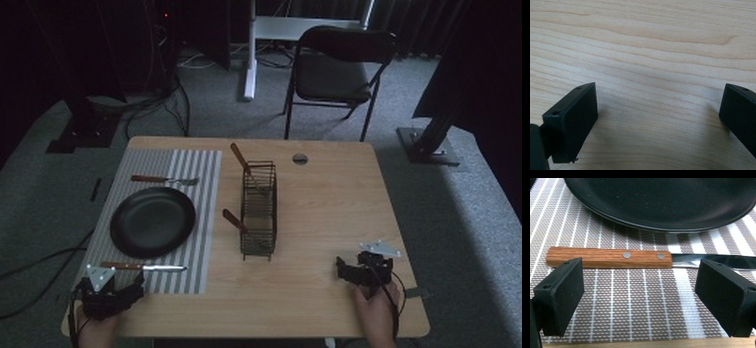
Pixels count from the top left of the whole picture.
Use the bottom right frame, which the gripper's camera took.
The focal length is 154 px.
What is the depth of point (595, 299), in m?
0.11
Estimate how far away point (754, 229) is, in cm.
15.8
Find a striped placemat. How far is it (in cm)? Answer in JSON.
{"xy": [628, 298], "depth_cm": 11.2}
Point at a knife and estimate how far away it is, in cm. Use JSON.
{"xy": [609, 258], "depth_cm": 11.9}
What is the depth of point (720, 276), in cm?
7.4
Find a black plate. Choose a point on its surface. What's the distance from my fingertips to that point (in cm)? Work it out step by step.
Where the fingertips would meet: at (639, 273), depth: about 11.4 cm
Black plate: at (663, 199), depth: about 16.9 cm
Forward = object depth - fingertip depth = 16.9 - 11.4 = 5.5 cm
Right of the fingertips: about 3.2 cm
Down from the fingertips: about -7.8 cm
Total distance = sqrt(forward^2 + right^2 + down^2) = sqrt(5.5^2 + 3.2^2 + (-7.8)^2) = 10.1 cm
